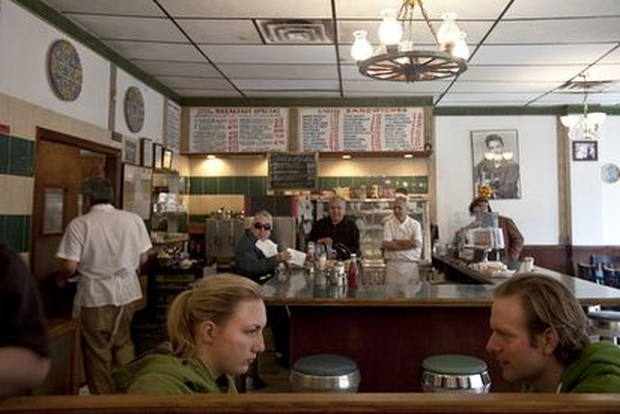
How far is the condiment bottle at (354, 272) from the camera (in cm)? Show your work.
Endpoints: (353, 254), (354, 287)
Actual size ~ 25.4 cm
Apparent size = sqrt((354 - 353)**2 + (287 - 254)**2) = 33 px
Focal length ~ 520 px
Depth = focal length * actual size / apparent size = 520 * 25.4 / 33 = 400.2 cm
